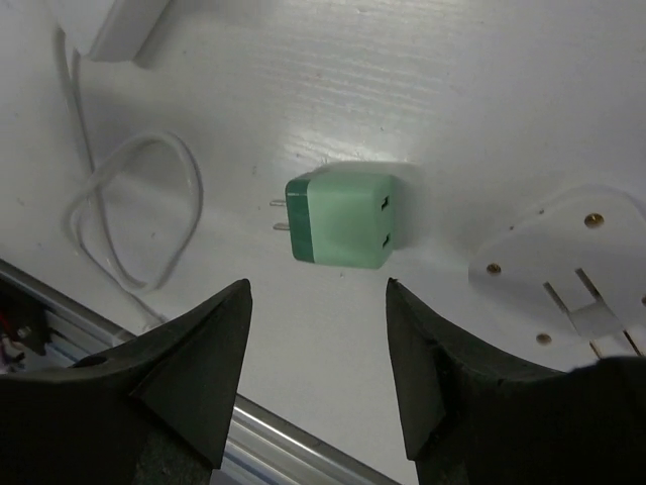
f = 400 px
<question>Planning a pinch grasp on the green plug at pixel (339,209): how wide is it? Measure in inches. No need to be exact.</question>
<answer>2 in.</answer>
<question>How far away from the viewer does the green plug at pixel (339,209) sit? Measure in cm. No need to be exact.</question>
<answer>17 cm.</answer>
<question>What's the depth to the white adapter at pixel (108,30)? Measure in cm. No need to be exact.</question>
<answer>19 cm.</answer>
